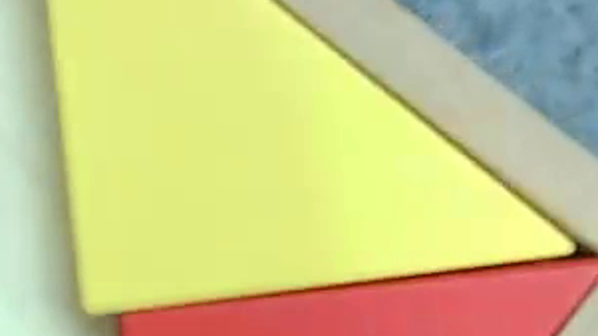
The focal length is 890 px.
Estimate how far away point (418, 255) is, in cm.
11.7
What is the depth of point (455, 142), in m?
0.116
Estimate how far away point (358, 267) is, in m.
0.117
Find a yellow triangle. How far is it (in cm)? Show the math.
Location: (239, 164)
Edge pixels: (84, 303), (305, 27)
Span in the image = √((305 - 84)² + (303 - 27)²) = 354 px
Physical span ≈ 4.6 cm
Depth = focal length × physical span / span in the image = 890 × 4.6 / 354 = 11.6 cm
